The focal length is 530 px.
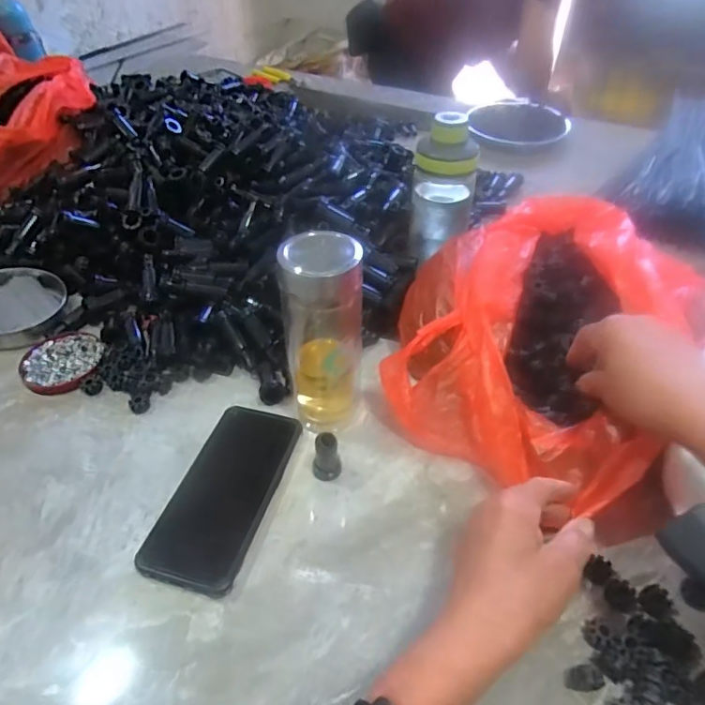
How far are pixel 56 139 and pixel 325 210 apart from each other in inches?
16.75

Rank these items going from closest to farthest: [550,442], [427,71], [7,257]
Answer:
[550,442] < [7,257] < [427,71]

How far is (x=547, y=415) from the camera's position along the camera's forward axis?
45.3cm

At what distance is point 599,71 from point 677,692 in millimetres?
1924

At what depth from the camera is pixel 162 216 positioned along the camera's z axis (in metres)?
0.653

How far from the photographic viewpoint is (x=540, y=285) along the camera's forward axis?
522 millimetres

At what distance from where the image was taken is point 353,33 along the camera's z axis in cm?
153.5

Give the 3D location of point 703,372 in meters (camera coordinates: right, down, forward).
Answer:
(0.216, 0.012, 0.329)

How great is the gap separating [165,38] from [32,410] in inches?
53.28

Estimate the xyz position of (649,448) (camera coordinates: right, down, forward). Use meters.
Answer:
(0.219, 0.071, 0.393)

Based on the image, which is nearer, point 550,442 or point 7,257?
point 550,442

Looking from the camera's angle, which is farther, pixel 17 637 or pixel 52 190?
pixel 52 190

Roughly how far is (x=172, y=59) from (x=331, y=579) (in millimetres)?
1388

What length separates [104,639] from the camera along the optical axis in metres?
0.367

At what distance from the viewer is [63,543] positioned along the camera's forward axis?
1.385 ft

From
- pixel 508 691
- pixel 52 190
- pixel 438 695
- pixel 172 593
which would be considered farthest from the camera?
pixel 52 190

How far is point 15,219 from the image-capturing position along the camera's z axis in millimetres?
678

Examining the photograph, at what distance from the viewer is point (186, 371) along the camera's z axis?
1.803 feet

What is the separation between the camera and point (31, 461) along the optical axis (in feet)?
1.559

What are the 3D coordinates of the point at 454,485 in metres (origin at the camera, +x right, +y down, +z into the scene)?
(0.087, 0.113, 0.454)

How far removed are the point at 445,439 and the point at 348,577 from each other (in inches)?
5.79

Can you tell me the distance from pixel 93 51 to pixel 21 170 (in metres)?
0.876
